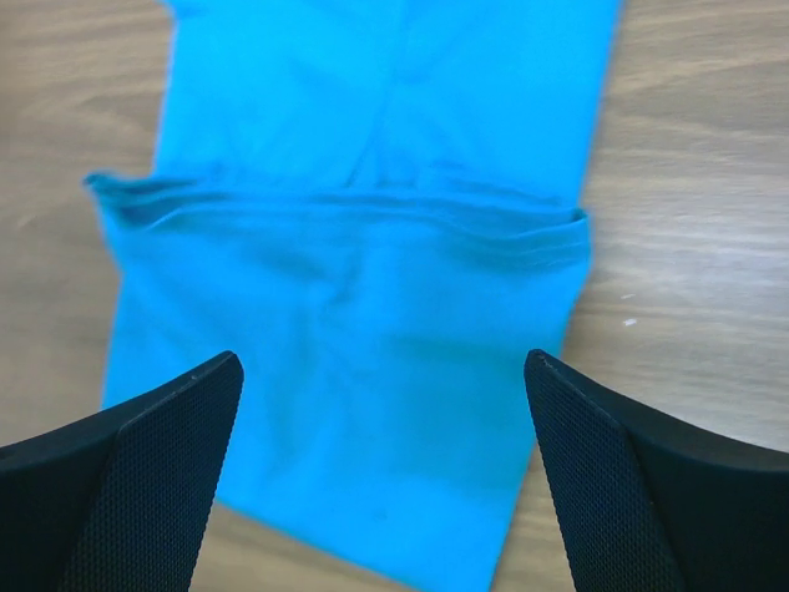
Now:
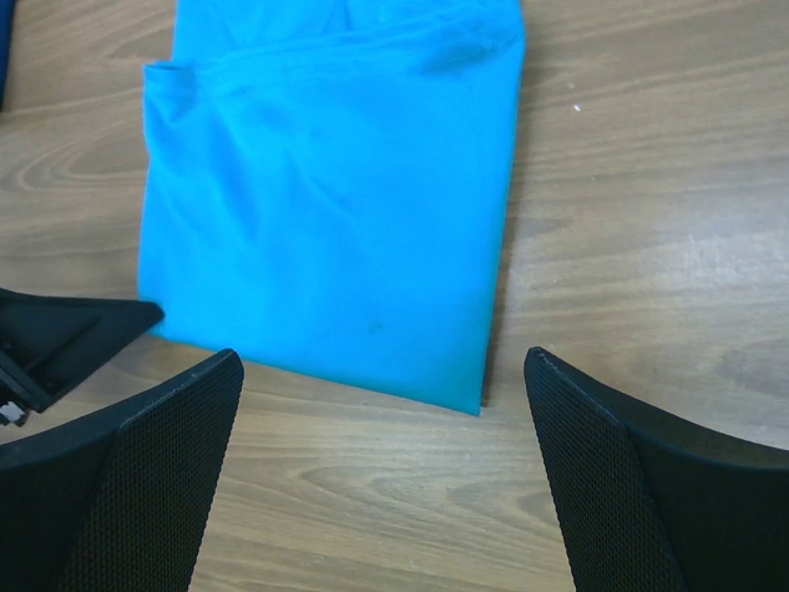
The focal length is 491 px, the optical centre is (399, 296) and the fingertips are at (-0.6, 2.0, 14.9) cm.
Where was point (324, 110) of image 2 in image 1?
[343, 271]
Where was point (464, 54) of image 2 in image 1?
[518, 251]
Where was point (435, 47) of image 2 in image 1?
[484, 236]
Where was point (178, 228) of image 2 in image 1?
[153, 356]
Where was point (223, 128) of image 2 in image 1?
[214, 259]
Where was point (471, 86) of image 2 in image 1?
[522, 291]
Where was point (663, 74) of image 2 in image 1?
[730, 311]
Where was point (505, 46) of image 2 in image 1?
[566, 264]
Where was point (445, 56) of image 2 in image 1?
[495, 249]
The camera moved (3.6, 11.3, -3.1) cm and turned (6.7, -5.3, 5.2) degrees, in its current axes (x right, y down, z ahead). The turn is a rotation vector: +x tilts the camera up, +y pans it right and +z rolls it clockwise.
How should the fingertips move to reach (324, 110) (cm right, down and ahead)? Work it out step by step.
In image 1: (343, 271)
Lens distortion: small
Without the rotation = (343, 271) rotated by (-6.7, 5.3, -5.2) degrees = (389, 332)
Disparity in y = 332 - 110 = 222 px
Pixels from centre = 332 - 296 = 36 px
Depth = (focal length · move down - pixels from centre · move ahead) / disparity = (491 · 11.3 - 36 · (-3.1)) / 222 = (5548.3 - (-111.6)) / 222 = 5659.9 / 222 = 25.5 cm
Right of the camera = (x - centre x) · depth / focal length = (324 - 399) · 25.5 / 491 = -3.9 cm
Down from the camera = (y - centre y) · depth / focal length = (110 - 296) · 25.5 / 491 = -9.7 cm
Offset = (right, down, depth) - fingertips = (-3.9, -9.7, 25.5) - (-0.6, 2.0, 14.9) = (-3.3, -11.7, 10.6) cm
Would the fingertips close on that exact spot? no
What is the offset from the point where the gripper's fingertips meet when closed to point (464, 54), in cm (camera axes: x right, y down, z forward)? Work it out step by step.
In image 1: (518, 251)
Lens distortion: small
Without the rotation = (518, 251) rotated by (-6.7, 5.3, -5.2) degrees = (564, 295)
Disparity in y = 295 - 54 = 241 px
Pixels from centre = 295 - 296 = -1 px
Depth = (focal length · move down - pixels from centre · move ahead) / disparity = (491 · 11.3 - (-1) · (-3.1)) / 241 = (5548.3 - 3.1) / 241 = 5545.2 / 241 = 23.0 cm
Right of the camera ≈ 3.1 cm
Down from the camera ≈ -11.5 cm
Offset = (right, down, depth) - fingertips = (3.1, -11.5, 23.0) - (-0.6, 2.0, 14.9) = (3.7, -13.5, 8.1) cm
Would the fingertips close on that exact spot? no
